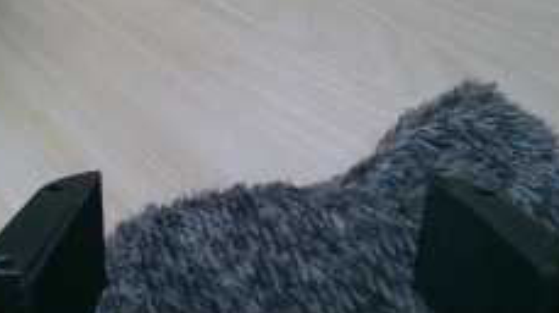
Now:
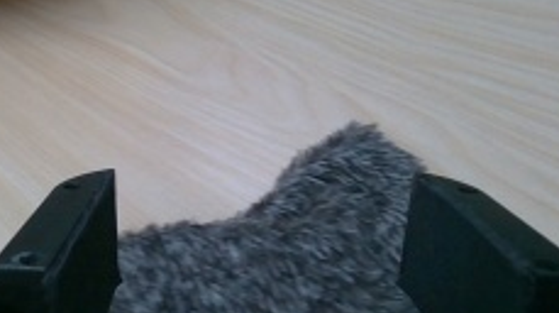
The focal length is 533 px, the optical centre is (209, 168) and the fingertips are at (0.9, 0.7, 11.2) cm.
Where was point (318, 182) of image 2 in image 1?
[430, 146]
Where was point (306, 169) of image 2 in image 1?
[416, 131]
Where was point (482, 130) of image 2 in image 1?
out of view
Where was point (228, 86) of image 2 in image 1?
[307, 34]
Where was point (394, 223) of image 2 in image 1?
[520, 199]
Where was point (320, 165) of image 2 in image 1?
[434, 127]
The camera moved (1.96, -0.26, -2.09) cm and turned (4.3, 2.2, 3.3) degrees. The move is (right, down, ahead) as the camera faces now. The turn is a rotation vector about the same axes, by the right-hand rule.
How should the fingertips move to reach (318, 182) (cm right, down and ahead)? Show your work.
Same point in image 1: (430, 146)
Lens distortion: small
Without the rotation = (430, 146) rotated by (-4.3, -2.2, -3.3) degrees = (406, 174)
Shift in x = 406 - 318 = 88 px
Pixels from centre = 406 - 209 = 197 px
Depth = (focal length * move right - pixels from centre * move ahead) / shift = (533 * 1.96 - 197 * (-2.09)) / 88 = (1044.68 - (-411.73)) / 88 = 1456.41 / 88 = 16.6 cm
Right of the camera = (x - centre x) * depth / focal length = (318 - 209) * 16.6 / 533 = 3.4 cm
Down from the camera = (y - centre y) * depth / focal length = (182 - 168) * 16.6 / 533 = 0.4 cm
From the fingertips = (right, down, depth) - fingertips = (3.4, 0.4, 16.6) - (0.9, 0.7, 11.2) = (2.5, -0.3, 5.4) cm
Would closing now pinch that exact spot? no
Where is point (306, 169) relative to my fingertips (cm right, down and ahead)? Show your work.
Same point in image 1: (416, 131)
Lens distortion: small
Without the rotation = (416, 131) rotated by (-4.3, -2.2, -3.3) degrees = (391, 160)
Shift in x = 391 - 306 = 85 px
Pixels from centre = 391 - 209 = 182 px
Depth = (focal length * move right - pixels from centre * move ahead) / shift = (533 * 1.96 - 182 * (-2.09)) / 85 = (1044.68 - (-380.38)) / 85 = 1425.06 / 85 = 16.8 cm
Right of the camera = (x - centre x) * depth / focal length = (306 - 209) * 16.8 / 533 = 3.1 cm
Down from the camera = (y - centre y) * depth / focal length = (169 - 168) * 16.8 / 533 = 0.0 cm
From the fingertips = (right, down, depth) - fingertips = (3.1, 0.0, 16.8) - (0.9, 0.7, 11.2) = (2.2, -0.7, 5.6) cm
Would closing now pinch that exact spot? no
